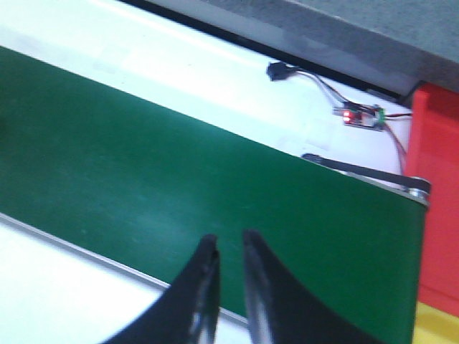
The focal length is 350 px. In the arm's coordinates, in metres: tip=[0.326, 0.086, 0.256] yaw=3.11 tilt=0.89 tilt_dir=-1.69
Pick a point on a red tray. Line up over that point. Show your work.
Red tray: at (432, 158)
Going straight down, the gripper lands at: (213, 321)
Offset right in the image ~ 0.258 m
Offset up in the image ~ 0.180 m
Image right, in the arm's axes = (cos(yaw), sin(yaw)) = (cos(3.11), sin(3.11)) = (-1.000, 0.032)
Image up, in the arm's axes = (-sin(yaw), cos(yaw)) = (-0.032, -1.000)
Move = offset right * image right + offset up * image up = 0.258 * (-1.000, 0.032) + 0.180 * (-0.032, -1.000) = (-0.264, -0.172) m
Goal = tip + move = (0.326, 0.086) + (-0.264, -0.172) = (0.062, -0.086) m
Distance to move = sqrt((-0.264)**2 + (-0.172)**2) = 0.315 m
Lined up to begin with (within 0.02 m)? 0.315 >= 0.02, so no
